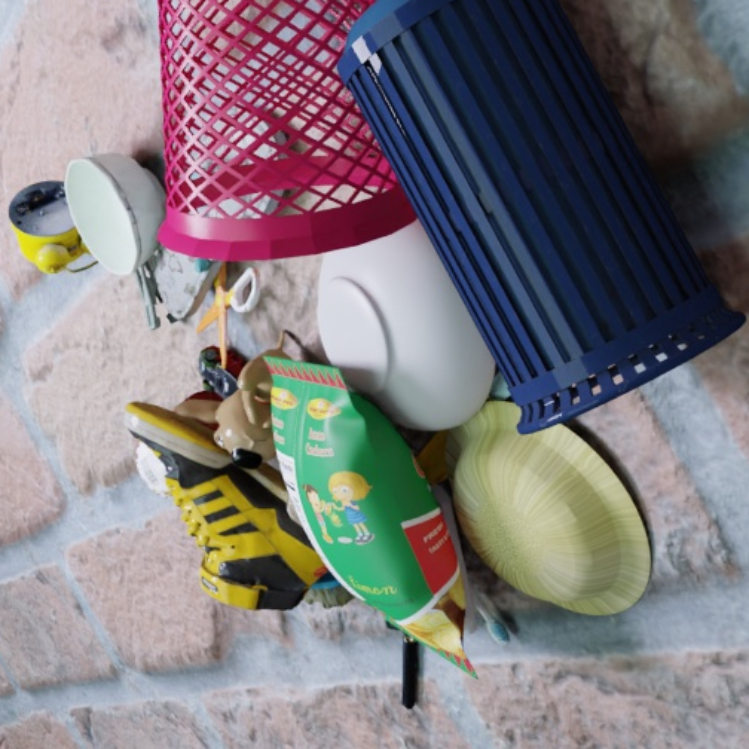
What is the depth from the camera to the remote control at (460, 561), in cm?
108.0
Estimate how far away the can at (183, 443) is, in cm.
135.8
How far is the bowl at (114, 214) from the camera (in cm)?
127.2
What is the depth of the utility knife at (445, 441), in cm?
103.1
